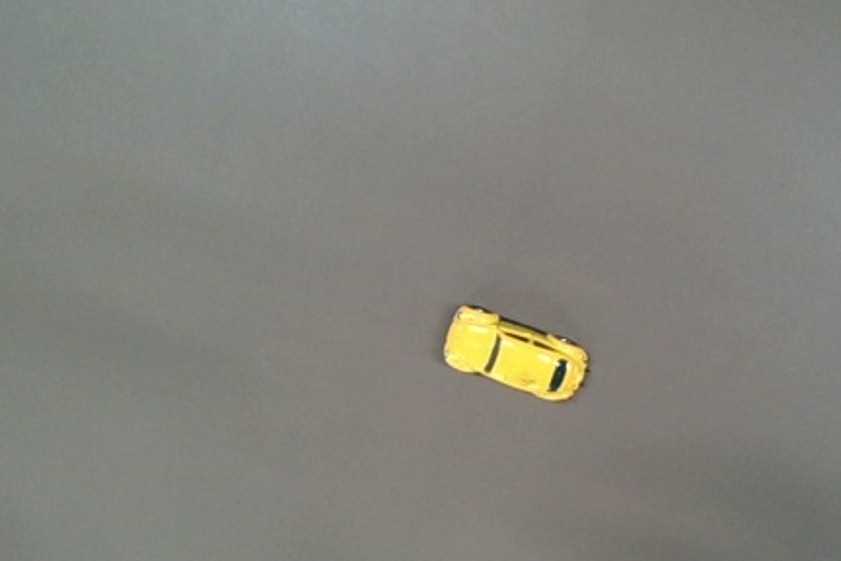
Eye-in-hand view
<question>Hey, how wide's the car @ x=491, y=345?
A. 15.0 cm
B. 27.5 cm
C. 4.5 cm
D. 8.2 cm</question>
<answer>C</answer>
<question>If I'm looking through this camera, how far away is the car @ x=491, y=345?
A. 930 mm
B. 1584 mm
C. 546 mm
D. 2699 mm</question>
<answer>C</answer>
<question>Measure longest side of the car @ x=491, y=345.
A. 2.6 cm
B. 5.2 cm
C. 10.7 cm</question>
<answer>C</answer>
